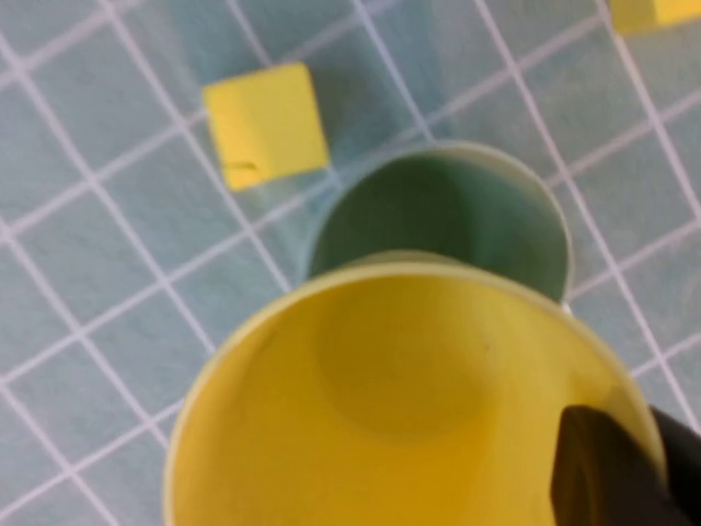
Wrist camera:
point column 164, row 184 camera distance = 10.2 inches.
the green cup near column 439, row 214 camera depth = 10.5 inches.
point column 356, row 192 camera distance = 10.4 inches.
